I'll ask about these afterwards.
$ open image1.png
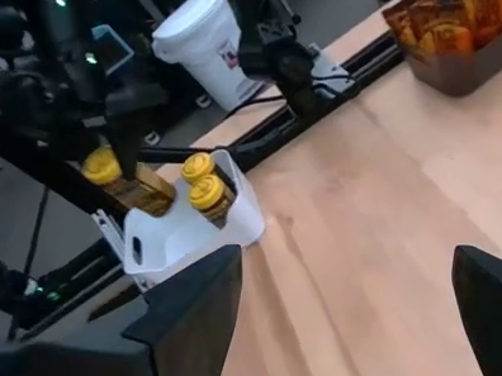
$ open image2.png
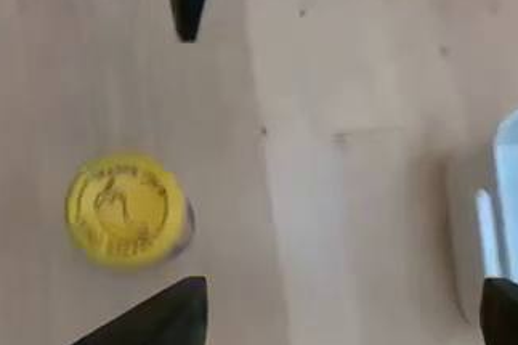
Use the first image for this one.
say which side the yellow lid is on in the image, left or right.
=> left
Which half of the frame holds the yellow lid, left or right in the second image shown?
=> left
